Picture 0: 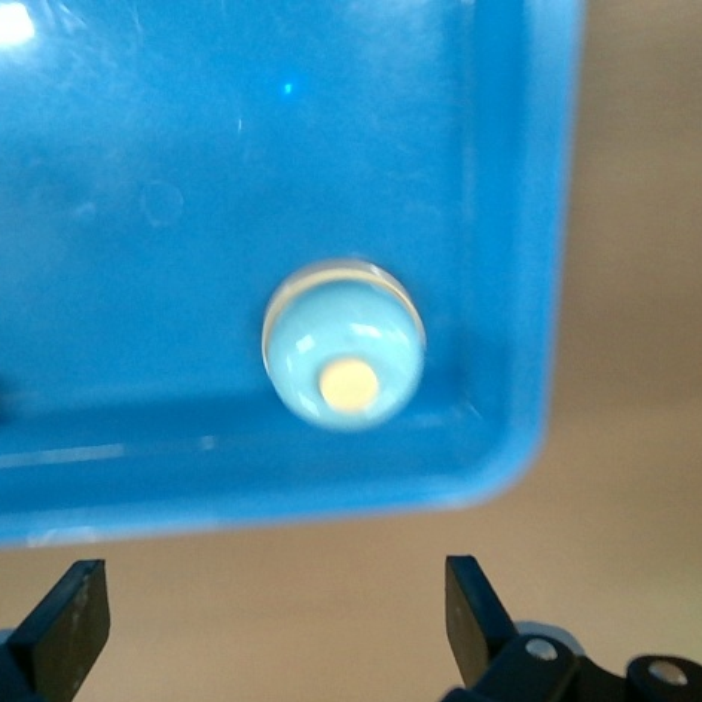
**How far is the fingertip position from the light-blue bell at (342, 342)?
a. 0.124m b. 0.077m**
b.

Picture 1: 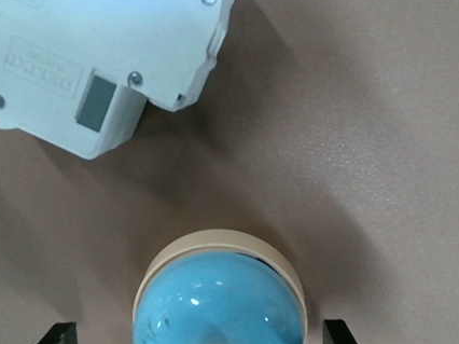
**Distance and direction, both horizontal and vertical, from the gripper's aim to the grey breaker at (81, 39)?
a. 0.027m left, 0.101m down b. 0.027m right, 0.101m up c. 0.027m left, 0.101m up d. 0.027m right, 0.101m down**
c.

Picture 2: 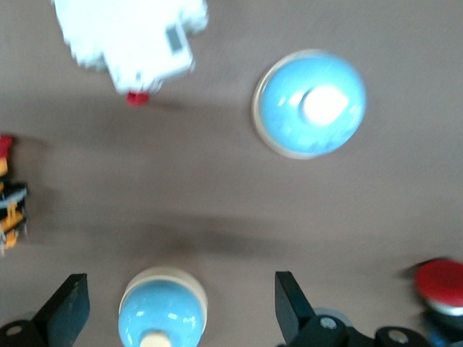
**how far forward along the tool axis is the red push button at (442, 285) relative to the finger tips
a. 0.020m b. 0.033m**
b.

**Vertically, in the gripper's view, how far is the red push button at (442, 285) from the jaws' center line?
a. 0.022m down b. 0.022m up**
a.

